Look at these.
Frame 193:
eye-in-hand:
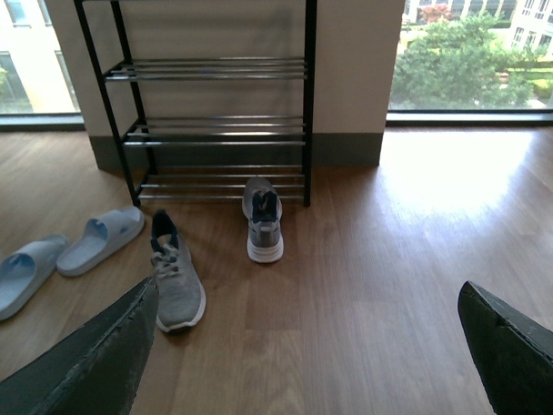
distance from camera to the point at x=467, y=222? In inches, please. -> 38.7in
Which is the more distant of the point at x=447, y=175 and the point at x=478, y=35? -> the point at x=478, y=35
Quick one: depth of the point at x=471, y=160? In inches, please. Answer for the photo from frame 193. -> 49.8in
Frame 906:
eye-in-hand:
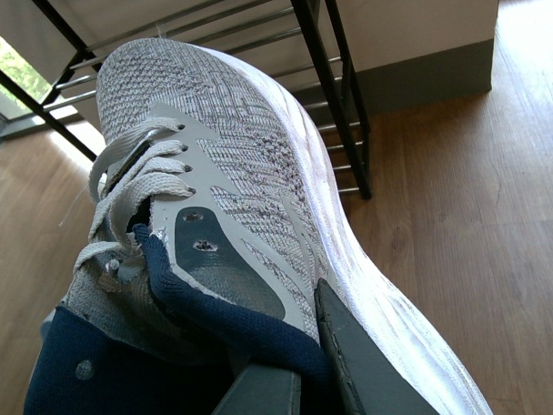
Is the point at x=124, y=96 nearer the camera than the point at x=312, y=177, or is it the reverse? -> the point at x=312, y=177
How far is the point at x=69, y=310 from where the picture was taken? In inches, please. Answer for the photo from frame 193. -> 30.1in
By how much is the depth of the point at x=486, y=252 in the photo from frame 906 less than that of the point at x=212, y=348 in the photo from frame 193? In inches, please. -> 4.2in
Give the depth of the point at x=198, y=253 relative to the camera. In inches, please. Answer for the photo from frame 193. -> 35.4in
